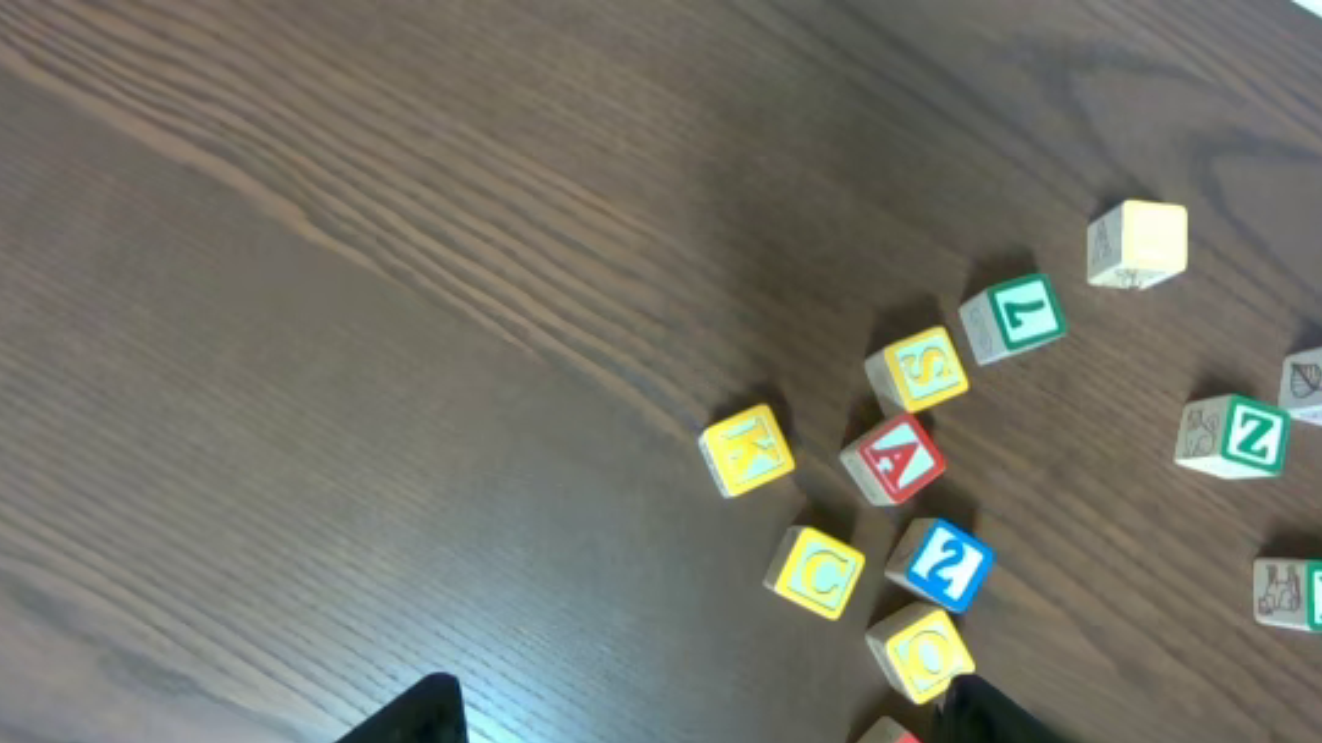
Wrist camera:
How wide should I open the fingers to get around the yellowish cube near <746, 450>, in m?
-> 0.032 m.
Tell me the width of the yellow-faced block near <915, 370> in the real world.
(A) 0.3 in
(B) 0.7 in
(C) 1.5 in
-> (C)
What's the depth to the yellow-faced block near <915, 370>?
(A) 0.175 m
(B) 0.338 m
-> (B)
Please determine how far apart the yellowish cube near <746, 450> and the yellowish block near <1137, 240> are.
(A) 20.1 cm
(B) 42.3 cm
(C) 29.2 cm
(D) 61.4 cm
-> (A)
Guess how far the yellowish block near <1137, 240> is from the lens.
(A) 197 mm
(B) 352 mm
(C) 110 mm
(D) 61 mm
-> (B)
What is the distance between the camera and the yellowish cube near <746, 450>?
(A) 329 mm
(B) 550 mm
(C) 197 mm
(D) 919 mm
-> (A)
